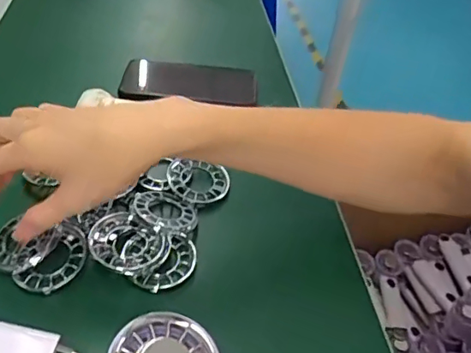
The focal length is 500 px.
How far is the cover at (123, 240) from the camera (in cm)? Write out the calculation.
Edges: (92, 226), (160, 265)
Physical size ≈ 6.1 cm
Size in pixels = √((160 - 92)² + (265 - 226)²) = 78 px
Depth = focal length × physical size / size in pixels = 500 × 6.1 / 78 = 39.1 cm
